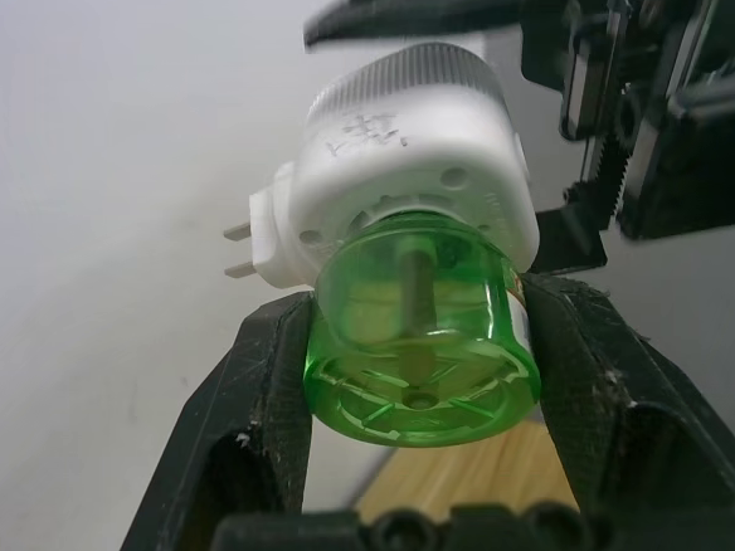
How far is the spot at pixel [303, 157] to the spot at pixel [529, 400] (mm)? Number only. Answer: 64
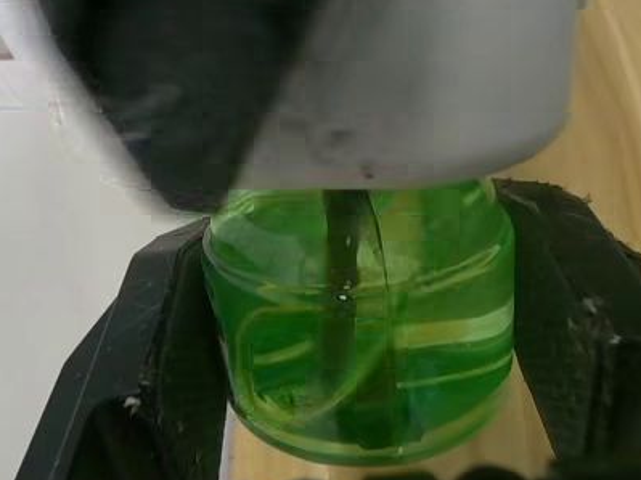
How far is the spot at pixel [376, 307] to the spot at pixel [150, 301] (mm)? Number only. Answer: 27
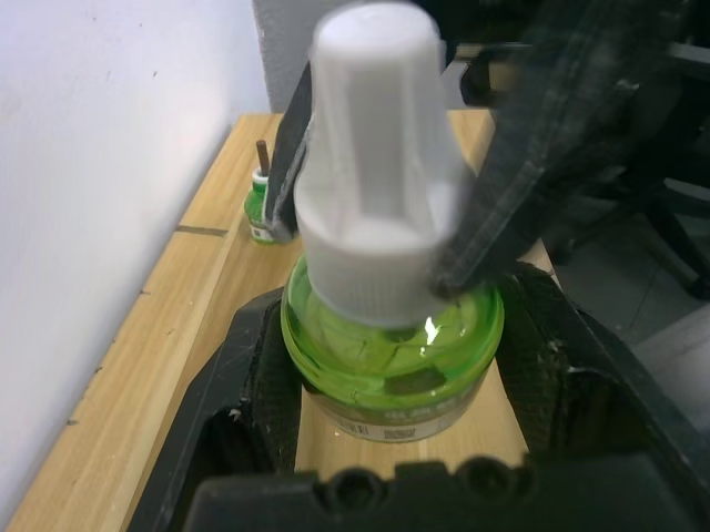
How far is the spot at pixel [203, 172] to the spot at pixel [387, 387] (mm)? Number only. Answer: 447
